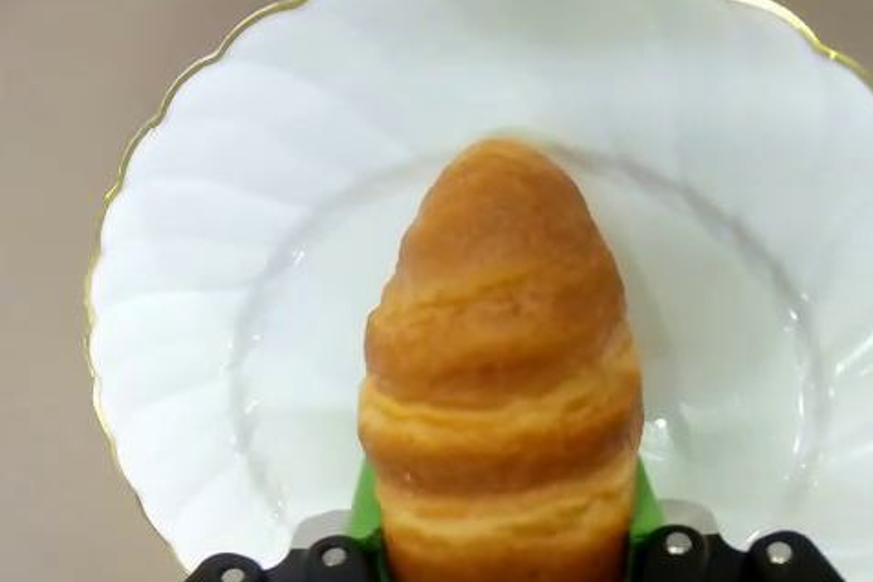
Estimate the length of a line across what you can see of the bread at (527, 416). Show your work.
Actual span ≈ 4.8 cm
Edge pixels: (357, 416), (641, 416)
Span in the image = 641 - 357 = 284 px
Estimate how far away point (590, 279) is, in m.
0.102
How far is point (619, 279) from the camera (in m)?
0.113
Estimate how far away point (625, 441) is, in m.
0.106
